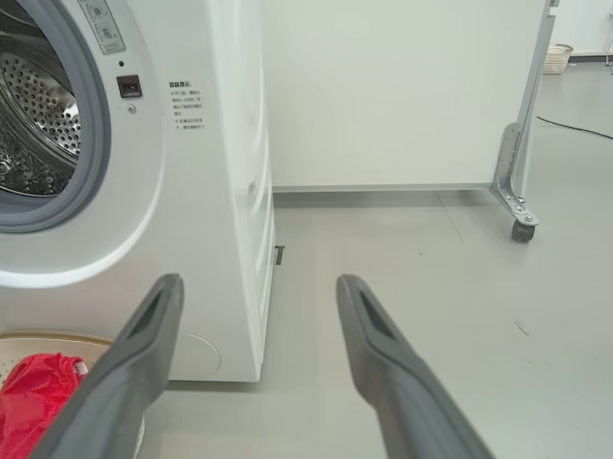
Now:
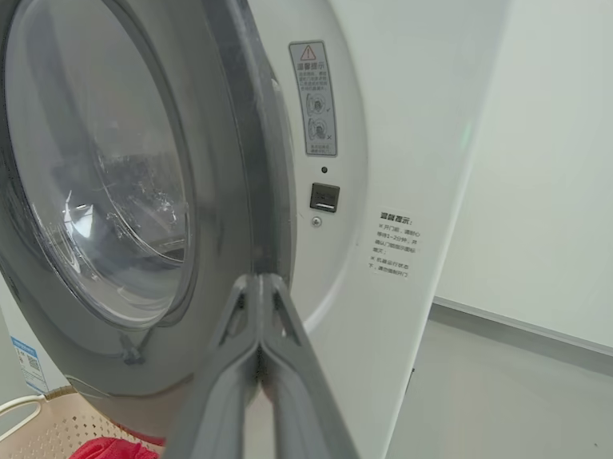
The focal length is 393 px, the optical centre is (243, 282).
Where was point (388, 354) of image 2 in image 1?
[216, 196]
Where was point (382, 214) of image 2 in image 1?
[170, 84]
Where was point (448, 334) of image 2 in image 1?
[304, 214]
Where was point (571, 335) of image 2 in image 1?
[389, 184]
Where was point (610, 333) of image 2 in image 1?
[414, 173]
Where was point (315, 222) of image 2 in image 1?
[130, 109]
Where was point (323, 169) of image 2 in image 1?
[120, 63]
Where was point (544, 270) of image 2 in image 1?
[355, 136]
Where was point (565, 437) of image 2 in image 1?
[399, 257]
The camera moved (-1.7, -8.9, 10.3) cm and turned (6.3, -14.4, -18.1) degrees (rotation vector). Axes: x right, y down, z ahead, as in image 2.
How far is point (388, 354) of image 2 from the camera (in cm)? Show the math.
In image 1: (216, 196)
Lens distortion: small
Without the rotation = (216, 196) rotated by (-6.3, 14.4, 18.1) degrees = (335, 250)
Parallax in y = 250 − 354 = -104 px
Pixels from centre = 250 − 282 = -32 px
Depth = (focal length × move down − pixels from centre × move ahead) / parallax = (393 × (-8.9) − (-32) × 10.3) / (-104) = (-3497.7 − (-329.6)) / (-104) = -3168.1 / (-104) = 30.5 cm
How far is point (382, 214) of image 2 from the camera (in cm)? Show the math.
In image 1: (170, 84)
Lens distortion: small
Without the rotation = (170, 84) rotated by (-6.3, 14.4, 18.1) degrees = (325, 137)
Parallax in y = 137 − 214 = -77 px
Pixels from centre = 137 − 282 = -145 px
Depth = (focal length × move down − pixels from centre × move ahead) / parallax = (393 × (-8.9) − (-145) × 10.3) / (-77) = (-3497.7 − (-1493.5)) / (-77) = -2004.2 / (-77) = 26.0 cm
